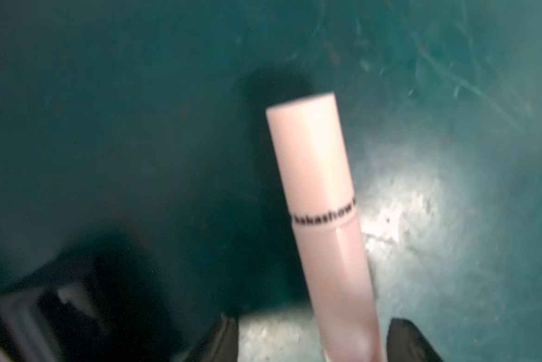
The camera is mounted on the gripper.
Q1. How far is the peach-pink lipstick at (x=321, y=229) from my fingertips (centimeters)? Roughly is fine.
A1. 4 cm.

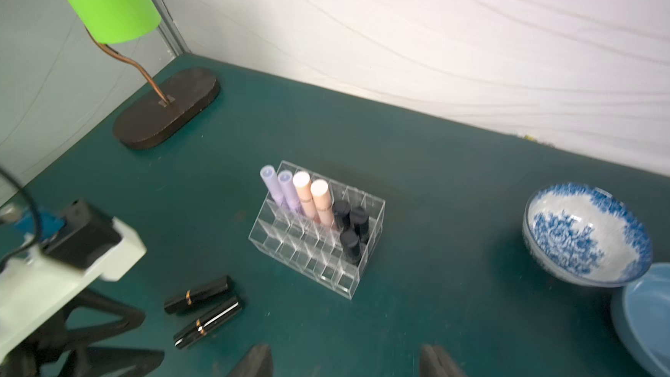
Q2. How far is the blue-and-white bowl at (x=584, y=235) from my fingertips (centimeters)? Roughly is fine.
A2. 36 cm.

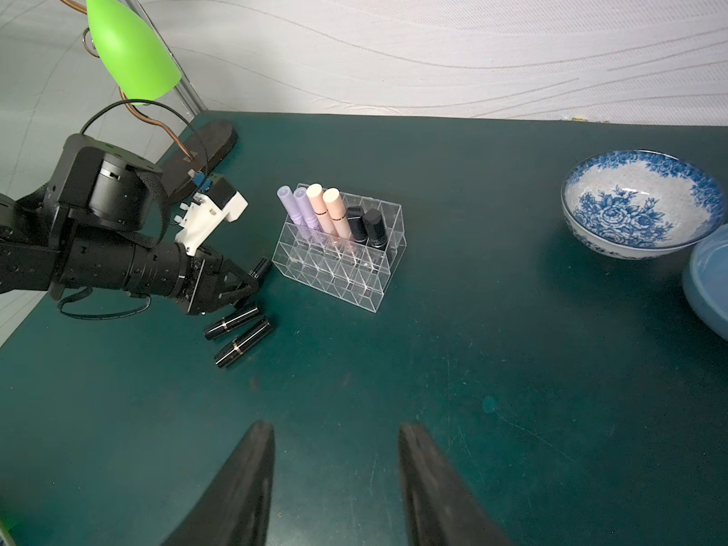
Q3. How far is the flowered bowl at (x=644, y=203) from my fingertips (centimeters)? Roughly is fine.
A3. 40 cm.

